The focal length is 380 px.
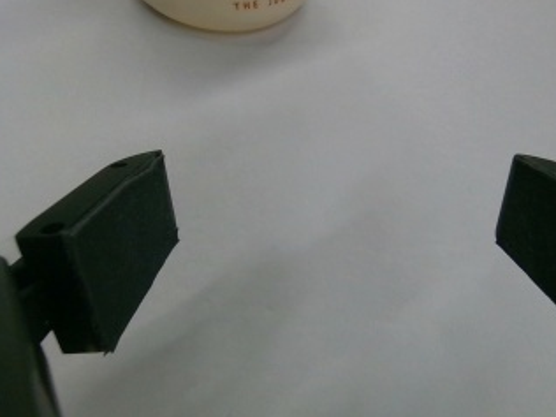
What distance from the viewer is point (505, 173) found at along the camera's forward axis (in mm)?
176

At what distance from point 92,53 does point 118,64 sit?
0.013 m

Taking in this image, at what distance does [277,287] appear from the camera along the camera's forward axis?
0.136 m

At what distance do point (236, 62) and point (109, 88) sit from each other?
0.060 metres

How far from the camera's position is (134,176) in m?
0.082

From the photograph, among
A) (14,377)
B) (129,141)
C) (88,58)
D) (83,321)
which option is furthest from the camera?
(88,58)

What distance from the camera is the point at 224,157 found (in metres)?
0.163

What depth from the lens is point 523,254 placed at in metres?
0.083

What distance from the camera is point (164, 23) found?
20.1 cm

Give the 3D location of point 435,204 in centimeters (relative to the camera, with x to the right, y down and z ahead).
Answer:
(6.9, -0.2, 16.2)

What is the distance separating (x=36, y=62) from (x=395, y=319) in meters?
0.186

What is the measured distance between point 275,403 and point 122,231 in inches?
2.94

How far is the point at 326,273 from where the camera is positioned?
5.55 inches

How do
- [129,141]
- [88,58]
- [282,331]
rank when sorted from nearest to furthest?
[282,331] → [129,141] → [88,58]

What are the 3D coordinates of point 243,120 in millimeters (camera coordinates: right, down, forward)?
(-15, -40, 174)

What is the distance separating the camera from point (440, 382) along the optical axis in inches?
4.90

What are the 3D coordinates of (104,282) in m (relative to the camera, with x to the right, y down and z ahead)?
(-0.031, 0.013, 0.072)

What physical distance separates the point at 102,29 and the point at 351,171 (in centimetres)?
14.0

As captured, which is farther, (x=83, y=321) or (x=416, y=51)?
(x=416, y=51)

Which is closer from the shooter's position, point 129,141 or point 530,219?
point 530,219

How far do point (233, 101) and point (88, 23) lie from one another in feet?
0.273

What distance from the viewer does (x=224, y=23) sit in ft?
0.623

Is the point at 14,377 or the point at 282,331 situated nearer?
the point at 14,377
